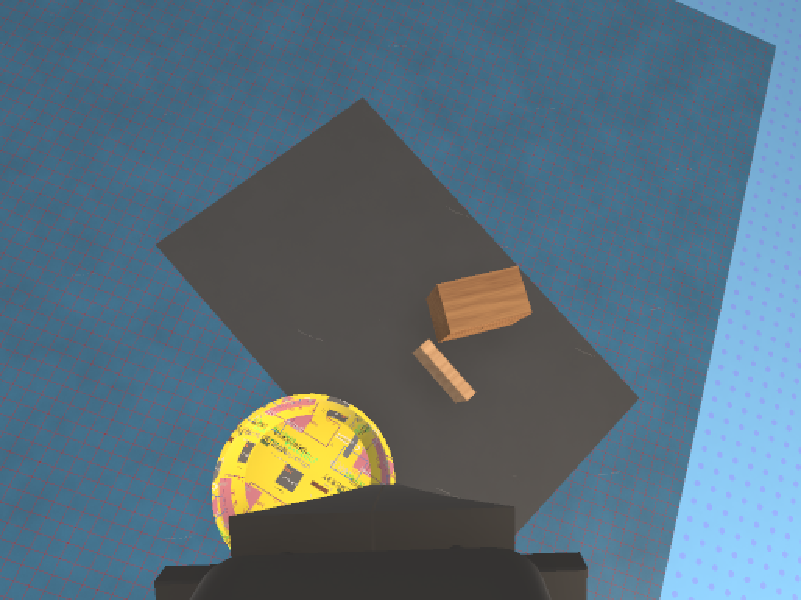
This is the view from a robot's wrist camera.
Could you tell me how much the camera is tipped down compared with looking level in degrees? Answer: Around 76°
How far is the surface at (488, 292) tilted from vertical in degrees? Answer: Around 90°
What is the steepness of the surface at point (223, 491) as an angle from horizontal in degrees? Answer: Around 80°
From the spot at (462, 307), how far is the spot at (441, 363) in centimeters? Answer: Around 5.7cm
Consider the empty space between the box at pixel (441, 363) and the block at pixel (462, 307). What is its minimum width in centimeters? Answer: Around 1.7cm
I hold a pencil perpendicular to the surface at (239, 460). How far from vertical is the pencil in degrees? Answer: Around 75°
